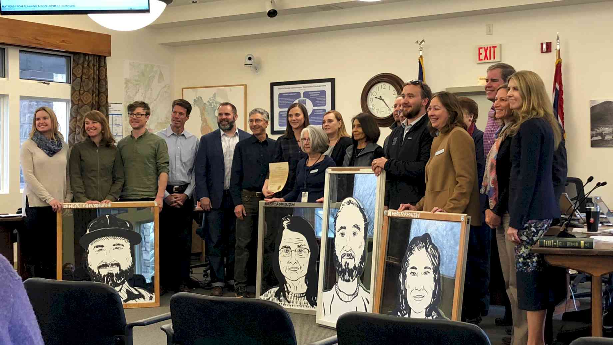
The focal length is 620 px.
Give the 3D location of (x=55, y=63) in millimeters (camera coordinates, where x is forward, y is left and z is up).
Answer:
(7867, 3189, 1386)

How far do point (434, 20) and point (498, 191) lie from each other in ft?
14.6

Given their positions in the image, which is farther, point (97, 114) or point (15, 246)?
point (15, 246)

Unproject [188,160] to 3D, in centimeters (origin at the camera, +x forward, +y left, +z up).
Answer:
(573, 109, 11)

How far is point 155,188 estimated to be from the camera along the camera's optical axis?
5.42m

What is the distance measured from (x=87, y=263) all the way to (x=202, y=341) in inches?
122

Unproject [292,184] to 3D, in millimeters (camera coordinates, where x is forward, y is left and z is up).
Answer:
(5078, 116, -102)

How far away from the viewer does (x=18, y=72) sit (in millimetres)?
7445

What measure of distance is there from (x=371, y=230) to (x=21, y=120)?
214 inches

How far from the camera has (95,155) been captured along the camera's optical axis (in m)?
5.23

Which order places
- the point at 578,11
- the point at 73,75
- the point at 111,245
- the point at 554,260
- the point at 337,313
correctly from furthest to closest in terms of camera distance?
the point at 73,75 → the point at 578,11 → the point at 111,245 → the point at 337,313 → the point at 554,260

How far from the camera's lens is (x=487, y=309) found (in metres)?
4.20

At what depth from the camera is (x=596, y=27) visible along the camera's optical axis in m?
6.54

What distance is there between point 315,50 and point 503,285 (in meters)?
4.70

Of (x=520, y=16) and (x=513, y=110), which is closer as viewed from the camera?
(x=513, y=110)

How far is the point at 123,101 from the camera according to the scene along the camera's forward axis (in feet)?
27.8

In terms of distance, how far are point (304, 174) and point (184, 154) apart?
1475 mm

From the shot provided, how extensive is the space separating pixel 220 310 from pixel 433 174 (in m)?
1.96

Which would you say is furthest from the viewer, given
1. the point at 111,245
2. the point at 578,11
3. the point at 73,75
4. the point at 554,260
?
the point at 73,75

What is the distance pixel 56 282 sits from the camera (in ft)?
7.45

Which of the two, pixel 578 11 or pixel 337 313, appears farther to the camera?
pixel 578 11

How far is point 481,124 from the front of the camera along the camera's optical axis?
286 inches

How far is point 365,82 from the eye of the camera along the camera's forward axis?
796 centimetres
